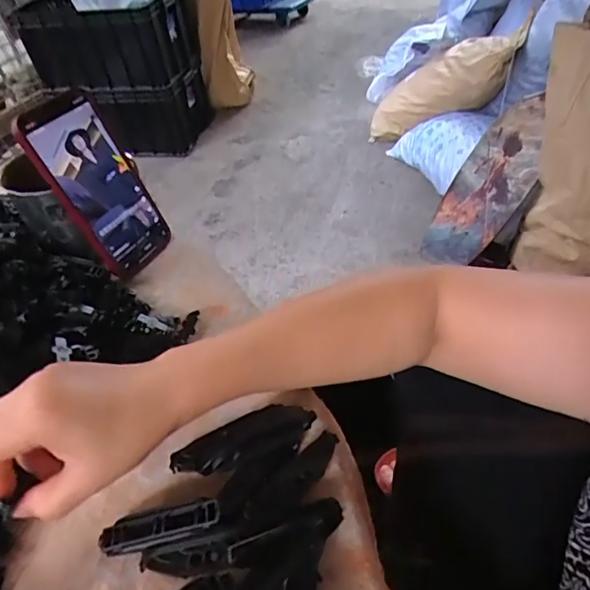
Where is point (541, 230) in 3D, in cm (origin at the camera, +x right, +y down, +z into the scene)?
(74.1, -19.2, 147.6)

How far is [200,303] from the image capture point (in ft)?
1.435

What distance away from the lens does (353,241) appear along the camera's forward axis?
156.4 centimetres

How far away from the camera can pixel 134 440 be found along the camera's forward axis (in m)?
0.279

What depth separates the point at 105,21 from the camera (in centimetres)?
121.4

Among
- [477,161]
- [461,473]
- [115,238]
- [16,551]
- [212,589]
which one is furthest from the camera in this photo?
[477,161]

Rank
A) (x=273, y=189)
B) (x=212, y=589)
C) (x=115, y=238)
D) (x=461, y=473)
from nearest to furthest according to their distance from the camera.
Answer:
1. (x=212, y=589)
2. (x=115, y=238)
3. (x=461, y=473)
4. (x=273, y=189)

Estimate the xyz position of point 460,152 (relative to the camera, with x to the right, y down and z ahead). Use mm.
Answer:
(610, -525, 1813)

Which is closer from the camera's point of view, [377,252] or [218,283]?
[218,283]

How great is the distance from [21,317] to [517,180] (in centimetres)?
158.9

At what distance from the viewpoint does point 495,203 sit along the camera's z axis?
1.564 metres

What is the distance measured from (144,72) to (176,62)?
0.287 feet

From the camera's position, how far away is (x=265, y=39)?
1702mm

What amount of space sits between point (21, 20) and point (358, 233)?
1113mm

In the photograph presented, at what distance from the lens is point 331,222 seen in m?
1.573

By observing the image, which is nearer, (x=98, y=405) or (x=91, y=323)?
(x=98, y=405)

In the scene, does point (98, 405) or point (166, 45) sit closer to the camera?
point (98, 405)

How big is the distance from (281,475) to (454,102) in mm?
1924

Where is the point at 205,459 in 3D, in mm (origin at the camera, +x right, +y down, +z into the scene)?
(-56, 103, 308)

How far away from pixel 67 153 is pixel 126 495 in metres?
0.271

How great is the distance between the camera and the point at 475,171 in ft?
5.353

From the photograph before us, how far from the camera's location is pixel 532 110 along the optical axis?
1845mm

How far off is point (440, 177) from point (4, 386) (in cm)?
170.3
